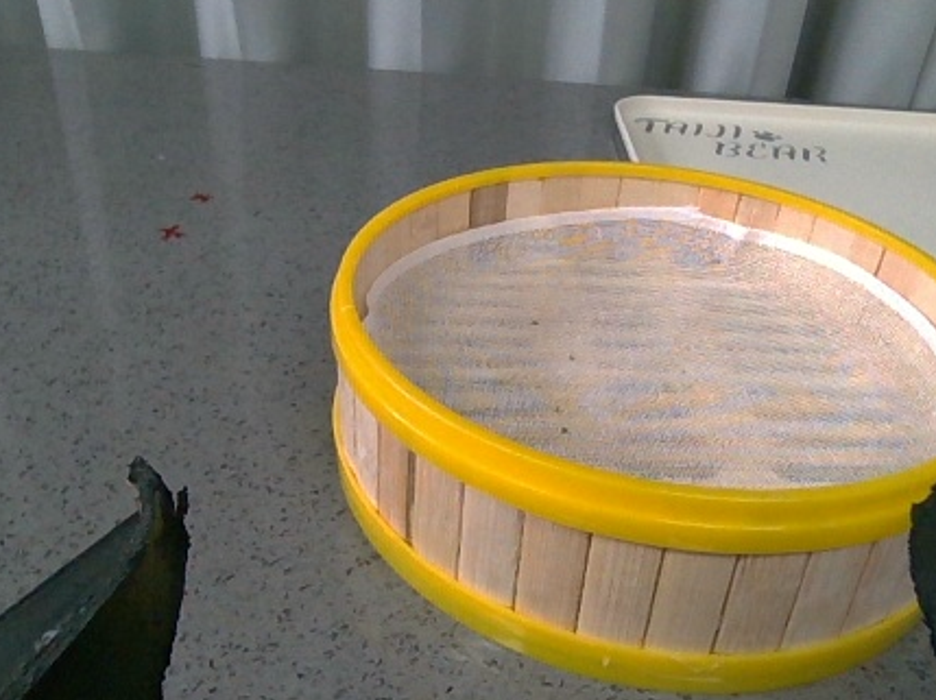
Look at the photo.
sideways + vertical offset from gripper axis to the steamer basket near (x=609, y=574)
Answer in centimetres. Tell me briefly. Shift 2.8 cm right and 8.7 cm down.
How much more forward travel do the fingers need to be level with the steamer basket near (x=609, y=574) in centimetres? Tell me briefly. That'd be 8.1 cm.
